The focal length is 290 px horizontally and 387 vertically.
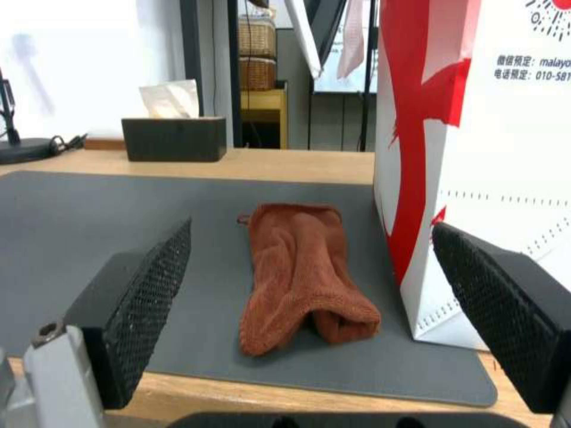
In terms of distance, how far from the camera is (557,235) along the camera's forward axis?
204 mm

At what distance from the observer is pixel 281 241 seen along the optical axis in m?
0.295

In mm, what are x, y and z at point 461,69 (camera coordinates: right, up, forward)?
(109, 68, 178)

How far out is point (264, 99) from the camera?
219.9 cm

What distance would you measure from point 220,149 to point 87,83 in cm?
46.4

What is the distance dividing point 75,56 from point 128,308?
3.323 ft

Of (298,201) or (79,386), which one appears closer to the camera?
(79,386)

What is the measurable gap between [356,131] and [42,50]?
7.247 ft

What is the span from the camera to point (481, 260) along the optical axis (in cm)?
9.5

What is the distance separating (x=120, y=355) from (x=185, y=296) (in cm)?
20.3

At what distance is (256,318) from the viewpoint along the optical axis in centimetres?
21.3

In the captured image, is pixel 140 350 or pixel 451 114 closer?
pixel 140 350

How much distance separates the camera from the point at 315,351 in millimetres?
218

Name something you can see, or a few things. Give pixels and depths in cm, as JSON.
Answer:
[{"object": "towel", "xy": [303, 274], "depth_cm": 23.5}]

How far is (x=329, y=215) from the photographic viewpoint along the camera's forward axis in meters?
0.369

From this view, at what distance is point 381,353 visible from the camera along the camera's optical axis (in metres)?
0.220

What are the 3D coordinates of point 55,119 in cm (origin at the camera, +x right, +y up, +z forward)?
(-71.9, 22.7, 89.7)

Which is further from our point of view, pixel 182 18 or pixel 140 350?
pixel 182 18
